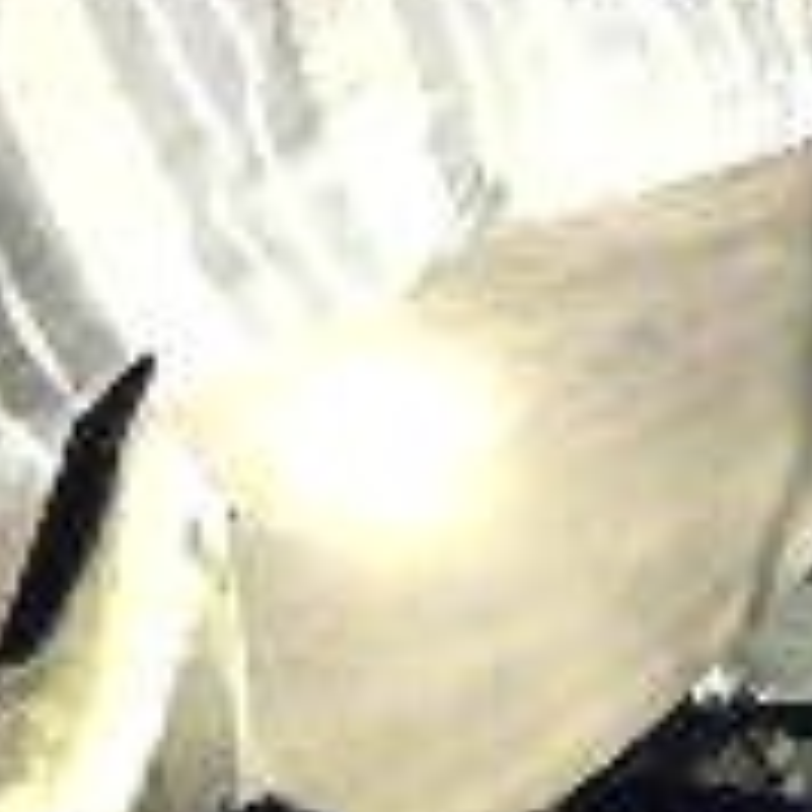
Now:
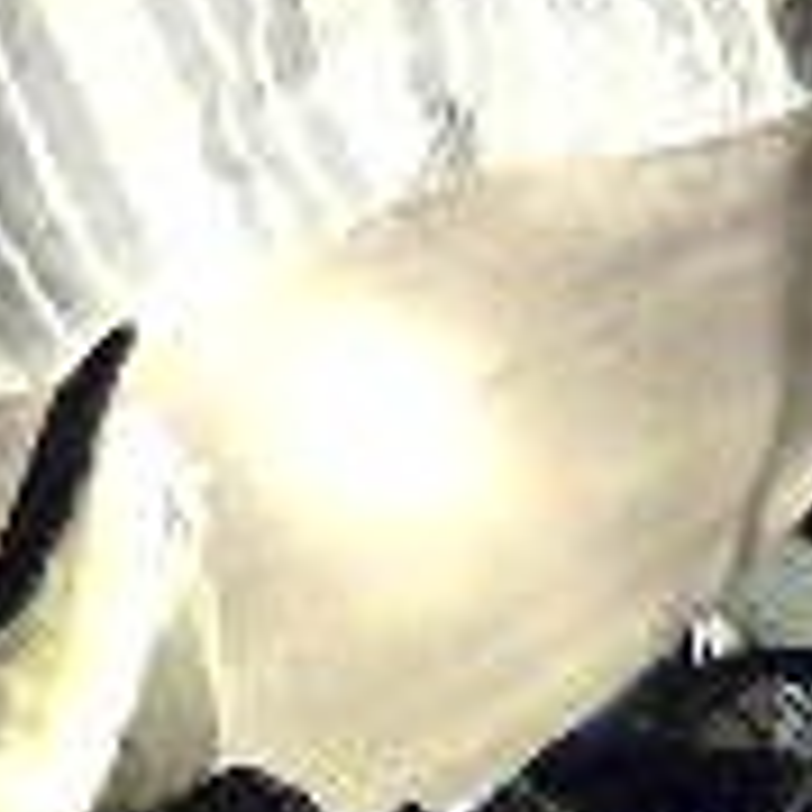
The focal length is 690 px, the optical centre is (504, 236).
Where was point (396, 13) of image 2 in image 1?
[410, 60]
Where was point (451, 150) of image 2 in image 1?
[473, 221]
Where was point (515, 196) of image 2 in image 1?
[535, 261]
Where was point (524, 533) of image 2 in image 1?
[536, 607]
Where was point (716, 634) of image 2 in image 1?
[724, 686]
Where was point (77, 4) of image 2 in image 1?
[42, 80]
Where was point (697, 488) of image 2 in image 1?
[711, 551]
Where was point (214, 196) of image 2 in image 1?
[208, 295]
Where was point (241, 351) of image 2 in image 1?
[236, 441]
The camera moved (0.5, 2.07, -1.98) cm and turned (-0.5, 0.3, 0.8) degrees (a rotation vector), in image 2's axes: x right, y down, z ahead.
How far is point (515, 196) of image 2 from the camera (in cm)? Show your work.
Match in image 1: (535, 261)
Lens distortion: small
Without the rotation = (535, 261) rotated by (0.5, -0.3, -0.8) degrees = (532, 255)
Disparity in y = 255 - 196 = 59 px
Pixels from centre = 255 - 236 = 19 px
Depth = (focal length * move down - pixels from centre * move ahead) / disparity = (690 * 2.07 - 19 * (-1.98)) / 59 = (1428.3 - (-37.62)) / 59 = 1465.92 / 59 = 24.8 cm
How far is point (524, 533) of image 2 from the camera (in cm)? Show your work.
Match in image 1: (536, 607)
Lens distortion: too large to triangulate
Depth by eye ≈ 27.7 cm
